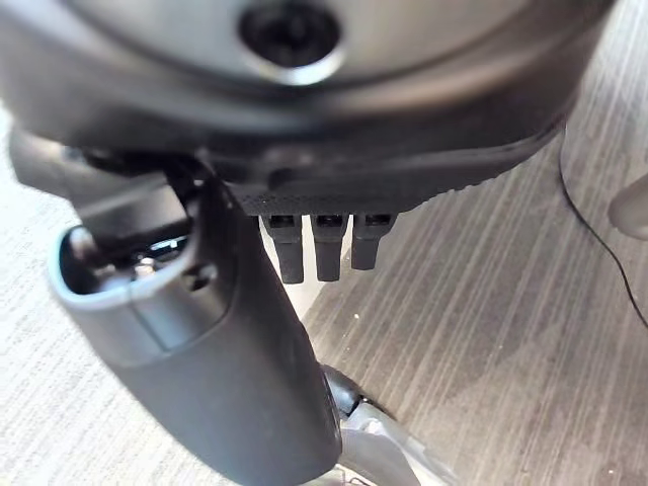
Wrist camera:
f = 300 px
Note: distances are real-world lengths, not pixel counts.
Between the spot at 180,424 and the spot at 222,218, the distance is 5.6 centimetres.
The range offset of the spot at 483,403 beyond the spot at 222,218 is 50.8 centimetres.
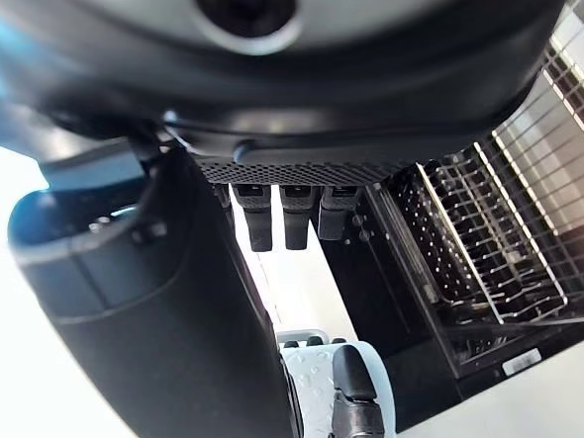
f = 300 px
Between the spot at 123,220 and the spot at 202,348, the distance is 3.0 centimetres.
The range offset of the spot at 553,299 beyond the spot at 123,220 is 36.4 centimetres.
